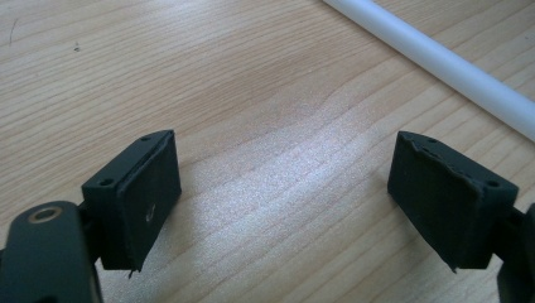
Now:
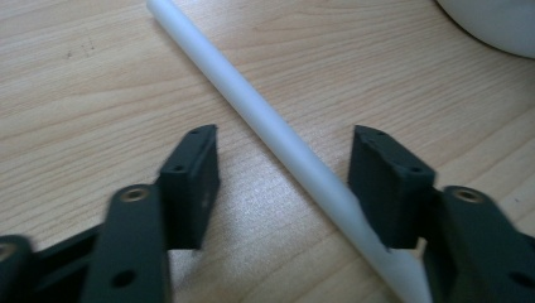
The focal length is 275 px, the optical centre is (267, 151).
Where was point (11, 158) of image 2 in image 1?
[128, 20]
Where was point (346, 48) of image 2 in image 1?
out of view
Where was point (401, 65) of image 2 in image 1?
out of view
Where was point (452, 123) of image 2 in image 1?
out of view
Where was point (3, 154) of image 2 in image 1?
[120, 18]
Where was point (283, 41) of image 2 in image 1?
out of view
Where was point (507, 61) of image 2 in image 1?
out of view
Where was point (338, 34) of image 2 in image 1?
out of view
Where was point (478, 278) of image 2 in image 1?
on the gripper
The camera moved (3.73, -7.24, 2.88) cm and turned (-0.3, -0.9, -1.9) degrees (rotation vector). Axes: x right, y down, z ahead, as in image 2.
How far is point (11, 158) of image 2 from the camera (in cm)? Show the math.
Same point in image 1: (128, 20)
Lens distortion: small
Corrected for the turn = (128, 20) rotated by (0.3, 0.9, 1.9) degrees = (137, 15)
Disparity in y = 15 − 158 = -143 px
Pixels from centre = 15 − 151 = -136 px
Depth = (focal length × move down − pixels from centre × move ahead) / disparity = (275 × (-7.24) − (-136) × 2.88) / (-143) = (-1991 − (-391.68)) / (-143) = -1599.32 / (-143) = 11.2 cm
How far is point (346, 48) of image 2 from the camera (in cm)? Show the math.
Same point in image 1: out of view, so can't triangulate
Depth ≈ 13.8 cm
